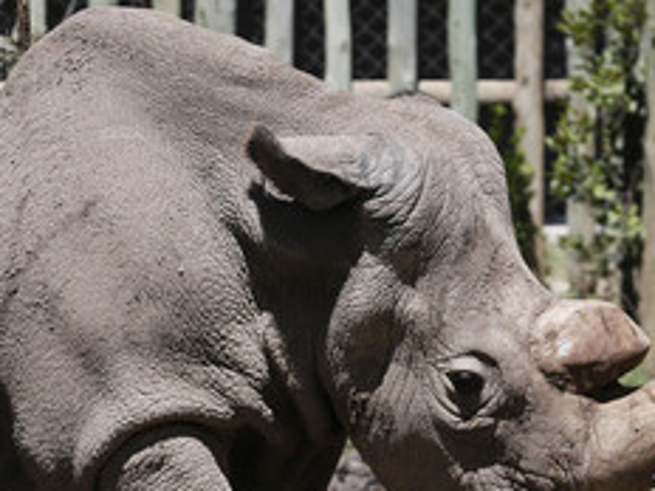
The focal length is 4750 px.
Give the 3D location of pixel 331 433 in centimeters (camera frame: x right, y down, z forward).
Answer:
(1, 49, 1233)

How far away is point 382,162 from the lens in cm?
1172

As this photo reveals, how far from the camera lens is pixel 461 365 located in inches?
458

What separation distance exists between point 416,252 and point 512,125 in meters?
13.8

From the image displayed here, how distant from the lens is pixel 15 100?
41.8 feet

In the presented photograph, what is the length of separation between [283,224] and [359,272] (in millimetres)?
233

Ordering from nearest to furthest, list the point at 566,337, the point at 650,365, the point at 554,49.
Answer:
the point at 566,337 → the point at 650,365 → the point at 554,49

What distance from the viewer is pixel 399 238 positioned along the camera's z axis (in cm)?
1170

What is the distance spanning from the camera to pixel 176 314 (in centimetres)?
1171

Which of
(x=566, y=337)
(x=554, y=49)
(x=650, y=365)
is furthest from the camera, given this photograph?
(x=554, y=49)

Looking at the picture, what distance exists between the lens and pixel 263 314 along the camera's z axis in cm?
1192

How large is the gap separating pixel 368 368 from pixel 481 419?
1.12 feet

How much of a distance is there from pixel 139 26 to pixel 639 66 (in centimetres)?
1162

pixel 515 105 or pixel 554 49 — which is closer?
pixel 515 105

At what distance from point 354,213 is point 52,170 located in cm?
86

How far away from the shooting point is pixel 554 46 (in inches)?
1256

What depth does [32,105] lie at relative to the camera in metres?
12.6

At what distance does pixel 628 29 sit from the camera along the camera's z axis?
24.0m

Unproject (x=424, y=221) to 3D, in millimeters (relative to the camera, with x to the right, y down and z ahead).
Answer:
(240, -59, 11719)

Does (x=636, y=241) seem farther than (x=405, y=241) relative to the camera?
Yes

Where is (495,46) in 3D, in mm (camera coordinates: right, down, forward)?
(1126, -1335, 31956)

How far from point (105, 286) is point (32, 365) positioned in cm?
31

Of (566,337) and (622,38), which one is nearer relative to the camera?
(566,337)
